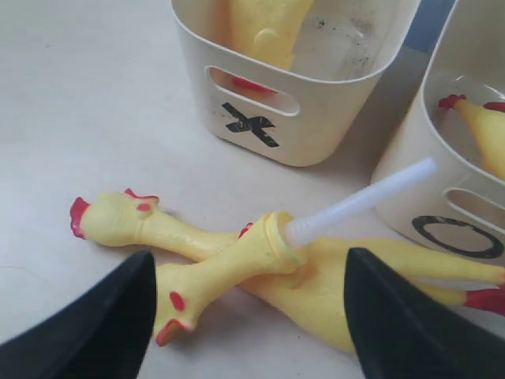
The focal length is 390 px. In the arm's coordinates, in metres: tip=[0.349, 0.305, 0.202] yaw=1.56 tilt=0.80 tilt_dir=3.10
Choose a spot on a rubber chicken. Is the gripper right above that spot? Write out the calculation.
Rubber chicken: at (484, 120)
Spot straight below the gripper: (237, 327)
Error right in the image ≈ 0.196 m
Error up in the image ≈ 0.153 m
Image right, in the arm's axes = (cos(yaw), sin(yaw)) = (cos(1.56), sin(1.56)) = (0.011, 1.000)
Image up, in the arm's axes = (-sin(yaw), cos(yaw)) = (-1.000, 0.011)
Move = error right * image right + error up * image up = 0.196 * (0.011, 1.000) + 0.153 * (-1.000, 0.011) = (-0.151, 0.198) m
Target = tip + move = (0.349, 0.305) + (-0.151, 0.198) = (0.198, 0.503) m
Distance to move = sqrt((-0.151)^2 + 0.198^2) = 0.249 m
Lined up (within 0.02 m)? 0.249 >= 0.02, so no
